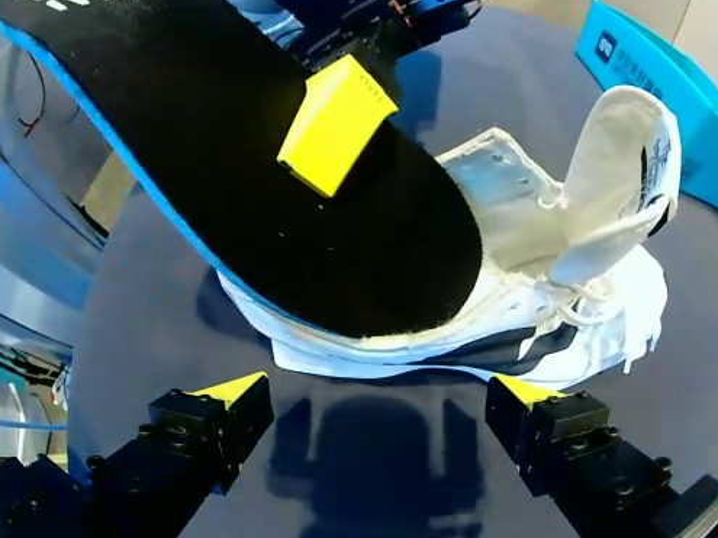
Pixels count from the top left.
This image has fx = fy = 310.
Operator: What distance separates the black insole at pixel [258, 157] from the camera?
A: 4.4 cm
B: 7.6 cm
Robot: B: 7.6 cm
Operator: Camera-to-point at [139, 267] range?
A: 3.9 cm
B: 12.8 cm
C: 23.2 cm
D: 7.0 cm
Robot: C: 23.2 cm
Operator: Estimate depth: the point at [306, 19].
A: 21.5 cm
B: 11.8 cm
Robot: B: 11.8 cm
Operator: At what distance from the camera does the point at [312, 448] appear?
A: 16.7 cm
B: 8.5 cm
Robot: A: 16.7 cm
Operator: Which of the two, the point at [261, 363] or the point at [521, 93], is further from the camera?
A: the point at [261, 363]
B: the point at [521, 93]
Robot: B: the point at [521, 93]
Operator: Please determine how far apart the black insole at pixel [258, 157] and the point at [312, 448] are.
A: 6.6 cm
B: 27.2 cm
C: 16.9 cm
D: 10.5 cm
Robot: C: 16.9 cm
